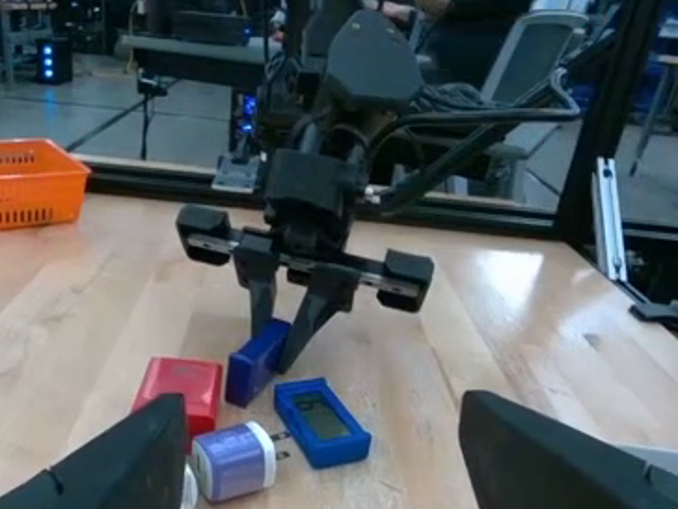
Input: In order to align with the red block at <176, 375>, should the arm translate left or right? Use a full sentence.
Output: With the gripper as reference, the red block at <176, 375> sits to the left.
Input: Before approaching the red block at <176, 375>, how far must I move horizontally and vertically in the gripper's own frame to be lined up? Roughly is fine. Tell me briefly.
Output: You'd move 3 in to the left and 4 in down.
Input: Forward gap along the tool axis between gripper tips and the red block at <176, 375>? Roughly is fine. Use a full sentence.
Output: To be level with the red block at <176, 375>, the gripper must still advance 9 in.
